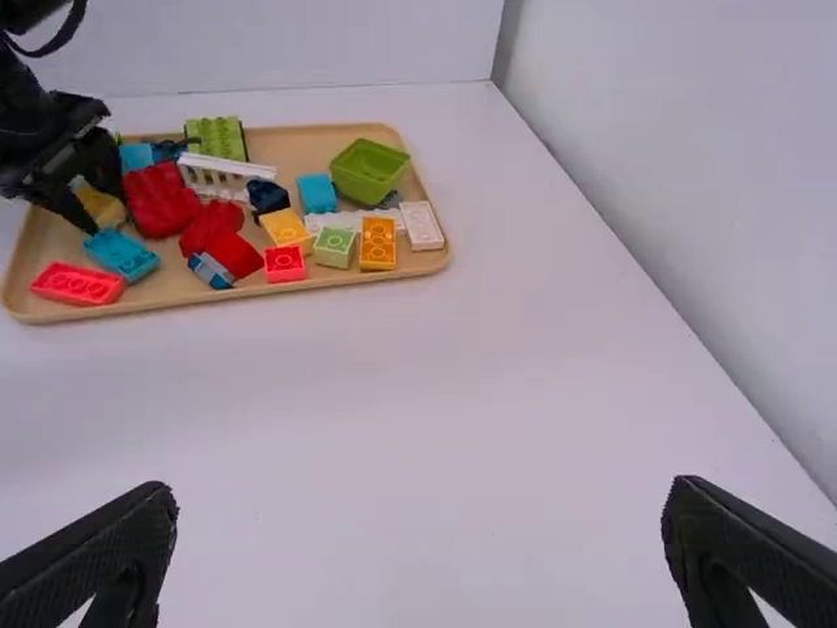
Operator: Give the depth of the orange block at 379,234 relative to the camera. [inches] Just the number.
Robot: 18.9
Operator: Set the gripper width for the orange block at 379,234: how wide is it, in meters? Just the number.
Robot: 0.034
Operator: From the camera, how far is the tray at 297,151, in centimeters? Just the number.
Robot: 59.6
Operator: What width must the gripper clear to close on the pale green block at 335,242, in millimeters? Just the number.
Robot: 35
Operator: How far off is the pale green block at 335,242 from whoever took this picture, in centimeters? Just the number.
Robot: 46.7
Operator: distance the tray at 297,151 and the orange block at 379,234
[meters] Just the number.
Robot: 0.196
